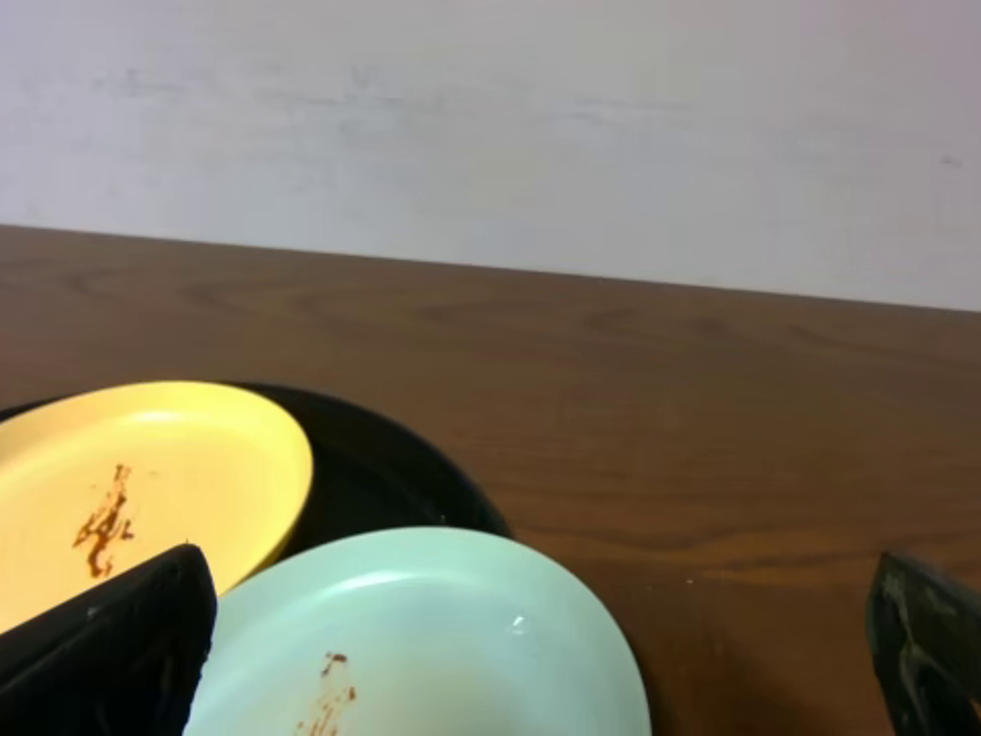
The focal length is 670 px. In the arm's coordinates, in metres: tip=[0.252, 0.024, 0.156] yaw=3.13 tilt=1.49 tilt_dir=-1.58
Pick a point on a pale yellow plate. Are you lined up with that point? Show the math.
Pale yellow plate: at (7, 510)
Spot straight below the gripper: below the image
Offset right in the image ≈ -0.252 m
Offset up in the image ≈ 0.173 m
Image right, in the arm's axes = (cos(yaw), sin(yaw)) = (cos(3.13), sin(3.13)) = (-1.000, 0.012)
Image up, in the arm's axes = (-sin(yaw), cos(yaw)) = (-0.012, -1.000)
Move = offset right × image right + offset up × image up = -0.252 × (-1.000, 0.012) + 0.173 × (-0.012, -1.000) = (0.250, -0.176) m
Target = tip + move = (0.252, 0.024) + (0.250, -0.176) = (0.502, -0.152) m
Distance to move = √(0.250² + (-0.176)²) = 0.306 m
Lined up (within 0.02 m)? 0.306 ≥ 0.02, so no
